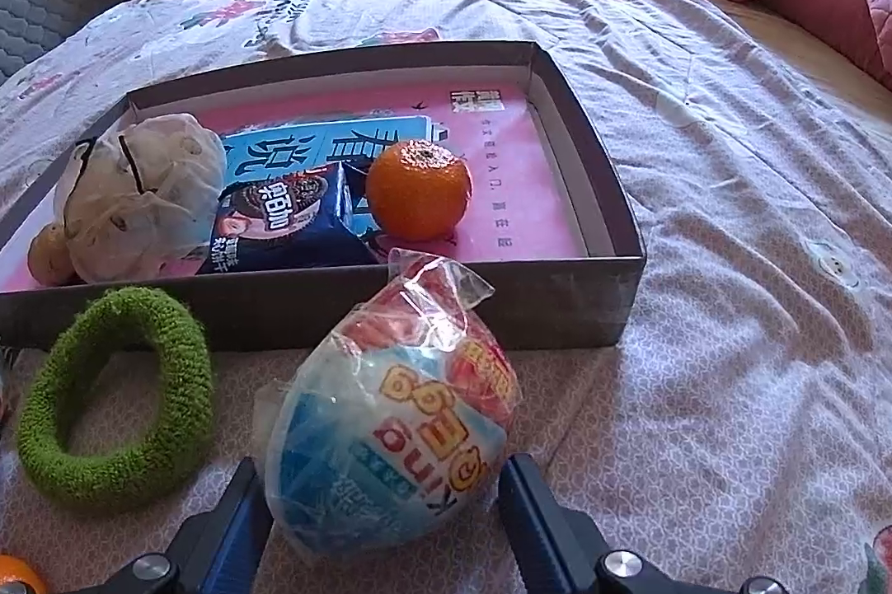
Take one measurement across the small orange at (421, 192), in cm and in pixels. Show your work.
Real span ≈ 3.9 cm
Endpoints: (368, 176), (467, 206)
Span in pixels = √((467 - 368)² + (206 - 176)²) = 103 px
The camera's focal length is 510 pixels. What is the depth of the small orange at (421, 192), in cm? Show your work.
Depth = focal length · real span / span in pixels = 510 · 3.9 / 103 = 19.3 cm
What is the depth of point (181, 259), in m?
0.21
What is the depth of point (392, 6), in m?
0.45
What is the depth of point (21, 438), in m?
0.13
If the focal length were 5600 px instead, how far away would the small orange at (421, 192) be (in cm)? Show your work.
Depth = focal length · real span / span in pixels = 5600 · 3.9 / 103 = 212.0 cm
